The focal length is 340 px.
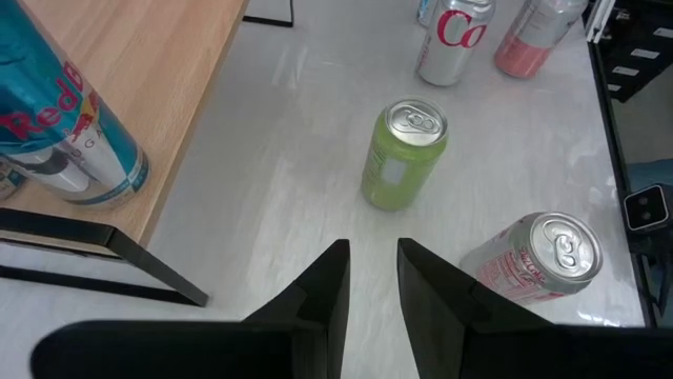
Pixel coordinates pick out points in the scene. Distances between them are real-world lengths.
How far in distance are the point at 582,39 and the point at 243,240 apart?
59.3 cm

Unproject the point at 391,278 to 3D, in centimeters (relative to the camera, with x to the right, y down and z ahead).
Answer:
(5.3, 8.7, 34.9)

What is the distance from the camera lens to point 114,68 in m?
0.25

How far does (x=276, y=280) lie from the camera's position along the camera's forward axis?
340mm

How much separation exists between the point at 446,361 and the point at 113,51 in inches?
12.29

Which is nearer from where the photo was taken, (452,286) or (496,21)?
(452,286)

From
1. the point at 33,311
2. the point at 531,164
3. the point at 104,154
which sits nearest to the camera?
the point at 104,154

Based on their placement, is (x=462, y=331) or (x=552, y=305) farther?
(x=552, y=305)

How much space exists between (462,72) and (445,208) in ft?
0.63

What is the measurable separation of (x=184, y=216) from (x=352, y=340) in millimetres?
216

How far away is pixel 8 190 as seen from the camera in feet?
0.67

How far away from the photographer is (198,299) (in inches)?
11.88

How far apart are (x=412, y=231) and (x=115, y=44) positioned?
1.050 ft

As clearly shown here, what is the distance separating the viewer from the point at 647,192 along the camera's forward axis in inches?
14.38

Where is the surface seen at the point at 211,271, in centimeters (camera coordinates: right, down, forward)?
(-12.8, 7.8, 33.9)

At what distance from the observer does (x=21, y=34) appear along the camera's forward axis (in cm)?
12.5

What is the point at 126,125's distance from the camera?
0.23 meters

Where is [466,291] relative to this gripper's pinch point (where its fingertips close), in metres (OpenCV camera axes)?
(0.016, 0.001, -0.040)

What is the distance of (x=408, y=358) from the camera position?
1.040 feet

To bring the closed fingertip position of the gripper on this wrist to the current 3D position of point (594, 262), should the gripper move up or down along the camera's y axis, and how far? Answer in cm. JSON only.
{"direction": "down", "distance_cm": 3.0}

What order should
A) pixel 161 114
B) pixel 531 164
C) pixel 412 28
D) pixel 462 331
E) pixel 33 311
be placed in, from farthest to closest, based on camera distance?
pixel 412 28
pixel 531 164
pixel 33 311
pixel 161 114
pixel 462 331

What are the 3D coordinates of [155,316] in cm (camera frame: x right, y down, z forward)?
(-17.3, 11.6, 31.8)

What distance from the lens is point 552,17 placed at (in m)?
0.40

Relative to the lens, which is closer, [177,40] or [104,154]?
[104,154]

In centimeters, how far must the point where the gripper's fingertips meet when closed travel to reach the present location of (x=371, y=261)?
25.2

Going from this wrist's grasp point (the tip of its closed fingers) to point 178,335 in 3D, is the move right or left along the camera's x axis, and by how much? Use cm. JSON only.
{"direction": "left", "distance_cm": 2.7}

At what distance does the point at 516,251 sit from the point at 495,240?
0.03 meters
